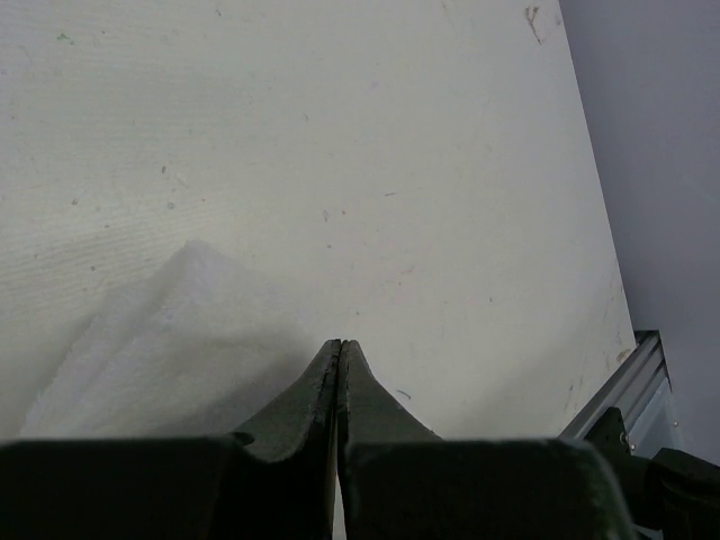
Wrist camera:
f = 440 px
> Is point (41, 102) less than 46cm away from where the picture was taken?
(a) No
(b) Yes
b
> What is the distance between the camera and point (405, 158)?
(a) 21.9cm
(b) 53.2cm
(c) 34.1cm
c
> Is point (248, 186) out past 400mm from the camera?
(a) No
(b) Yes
a
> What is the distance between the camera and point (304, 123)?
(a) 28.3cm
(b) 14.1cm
a
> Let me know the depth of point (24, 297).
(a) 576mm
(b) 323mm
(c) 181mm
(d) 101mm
c
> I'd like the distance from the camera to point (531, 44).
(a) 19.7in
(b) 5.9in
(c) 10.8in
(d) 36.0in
a
